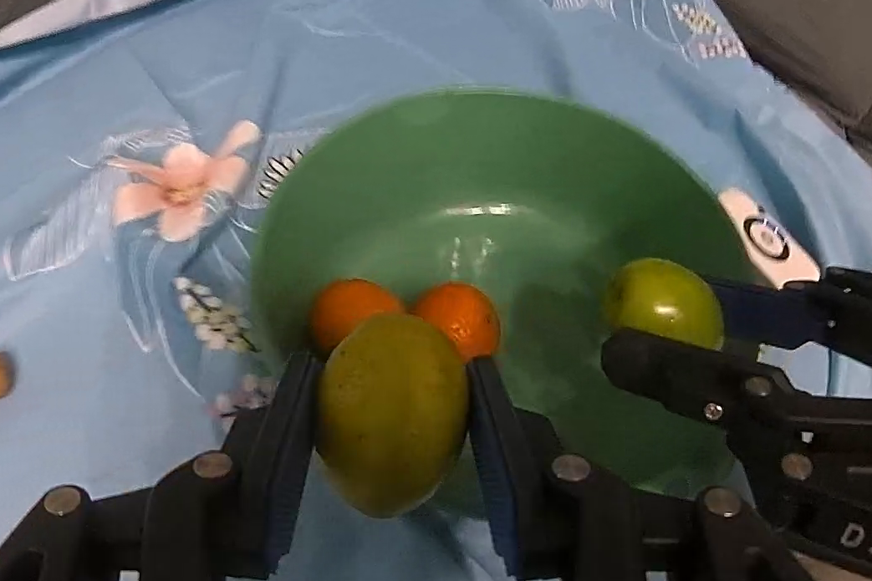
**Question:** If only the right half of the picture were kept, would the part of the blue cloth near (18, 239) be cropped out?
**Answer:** yes

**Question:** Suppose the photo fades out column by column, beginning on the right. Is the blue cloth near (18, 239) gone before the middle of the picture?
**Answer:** no

